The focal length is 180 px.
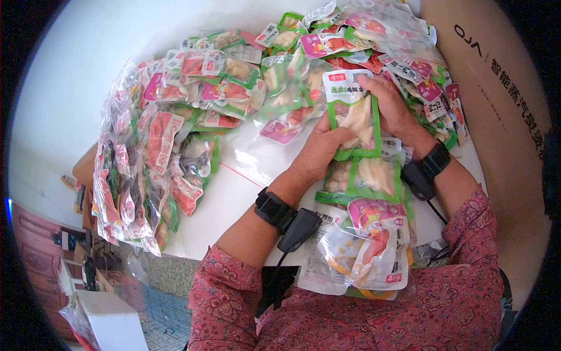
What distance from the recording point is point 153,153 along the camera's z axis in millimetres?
324

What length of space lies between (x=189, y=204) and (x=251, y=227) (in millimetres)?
170

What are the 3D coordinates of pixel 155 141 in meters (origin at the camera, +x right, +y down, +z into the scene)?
(-0.285, -0.075, 0.321)

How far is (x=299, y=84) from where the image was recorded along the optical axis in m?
0.339

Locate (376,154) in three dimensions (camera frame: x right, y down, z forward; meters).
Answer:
(0.146, -0.033, 0.254)

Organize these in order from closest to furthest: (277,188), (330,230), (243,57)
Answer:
(330,230)
(277,188)
(243,57)

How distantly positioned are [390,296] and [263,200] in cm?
23.6

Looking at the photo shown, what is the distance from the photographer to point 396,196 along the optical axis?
0.661 ft

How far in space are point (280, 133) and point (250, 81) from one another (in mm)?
142

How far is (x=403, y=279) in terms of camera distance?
0.535 feet

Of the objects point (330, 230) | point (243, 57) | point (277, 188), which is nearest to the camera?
point (330, 230)

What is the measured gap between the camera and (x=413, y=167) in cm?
23.3

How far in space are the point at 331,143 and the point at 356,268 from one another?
16.8 centimetres

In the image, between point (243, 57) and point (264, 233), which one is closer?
point (264, 233)

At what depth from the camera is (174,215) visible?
12.45 inches

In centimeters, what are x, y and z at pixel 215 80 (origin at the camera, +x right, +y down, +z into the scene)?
(-13.6, -19.1, 30.9)

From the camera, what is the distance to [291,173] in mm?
256

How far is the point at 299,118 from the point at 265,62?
211 millimetres

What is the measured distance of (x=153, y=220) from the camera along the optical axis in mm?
295

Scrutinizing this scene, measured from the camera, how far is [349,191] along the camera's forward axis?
0.228m

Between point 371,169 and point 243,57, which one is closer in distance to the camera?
point 371,169

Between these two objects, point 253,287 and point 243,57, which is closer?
point 253,287

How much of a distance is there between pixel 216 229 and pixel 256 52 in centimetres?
45.2
